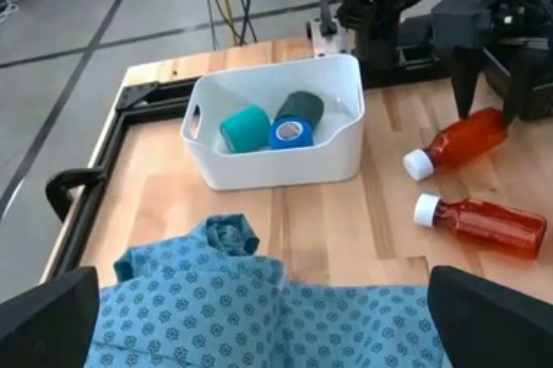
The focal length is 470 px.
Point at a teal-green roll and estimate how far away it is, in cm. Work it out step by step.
Pixel: (243, 131)
Endpoints: (225, 142), (270, 120)
Size in pixels = sqrt((270 - 225)**2 + (142 - 120)**2) = 50 px
Physical size ~ 6.0 cm
Depth = focal length * physical size / size in pixels = 470 * 6.0 / 50 = 56.4 cm
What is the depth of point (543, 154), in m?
0.48
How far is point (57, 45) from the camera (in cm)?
315.8
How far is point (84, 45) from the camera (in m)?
3.06
